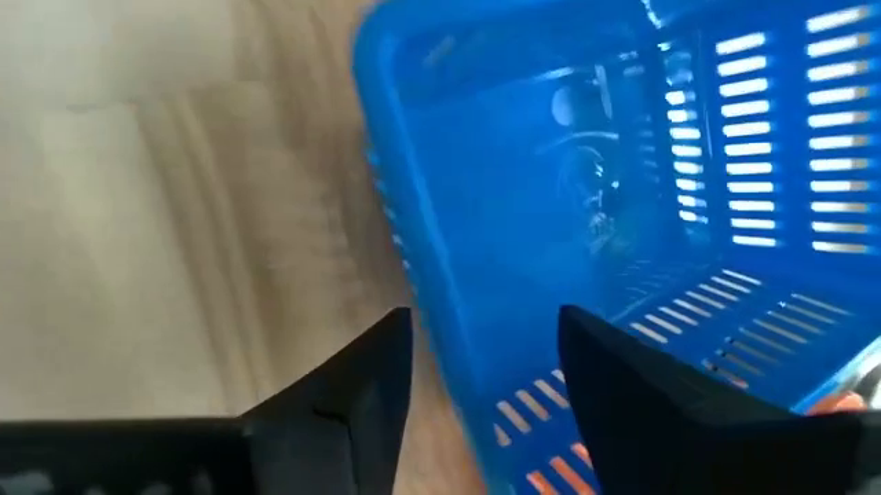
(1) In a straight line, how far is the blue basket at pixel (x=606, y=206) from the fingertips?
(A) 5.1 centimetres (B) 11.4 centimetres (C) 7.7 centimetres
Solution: (C)
